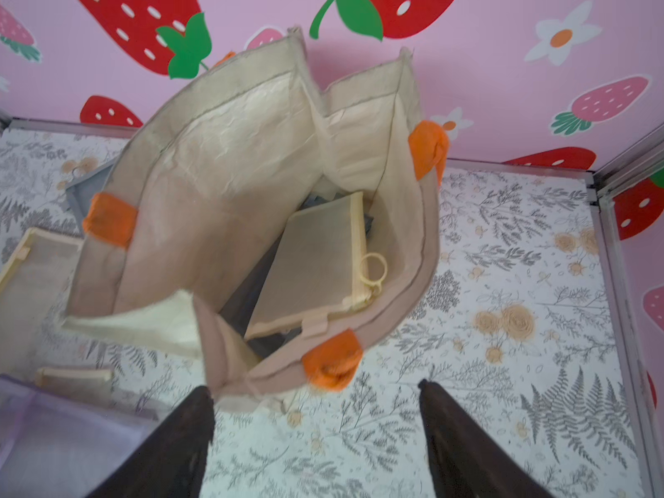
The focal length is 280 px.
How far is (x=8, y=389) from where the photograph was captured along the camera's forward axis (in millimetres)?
377

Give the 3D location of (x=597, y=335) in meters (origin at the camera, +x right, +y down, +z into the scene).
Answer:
(0.351, 0.107, 0.396)

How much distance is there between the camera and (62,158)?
1.681ft

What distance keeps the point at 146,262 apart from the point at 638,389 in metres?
0.59

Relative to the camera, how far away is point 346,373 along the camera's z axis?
172 millimetres

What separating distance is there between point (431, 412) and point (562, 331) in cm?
41.9

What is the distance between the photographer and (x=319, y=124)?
27.4 centimetres

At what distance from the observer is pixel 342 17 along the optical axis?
32.6 centimetres

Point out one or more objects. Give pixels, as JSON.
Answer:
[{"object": "cream mesh pencil pouch", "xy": [318, 267]}]

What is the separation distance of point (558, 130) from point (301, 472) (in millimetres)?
568

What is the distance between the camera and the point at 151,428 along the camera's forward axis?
0.36m

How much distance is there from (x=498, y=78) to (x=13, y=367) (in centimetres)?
78.3

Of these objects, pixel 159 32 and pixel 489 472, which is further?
pixel 159 32

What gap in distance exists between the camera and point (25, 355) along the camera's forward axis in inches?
15.50

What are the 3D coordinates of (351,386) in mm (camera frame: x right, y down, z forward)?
(25, 172, 380)

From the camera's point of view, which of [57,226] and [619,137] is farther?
[57,226]

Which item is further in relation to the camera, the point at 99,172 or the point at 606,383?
the point at 99,172

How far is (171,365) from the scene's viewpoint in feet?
1.27
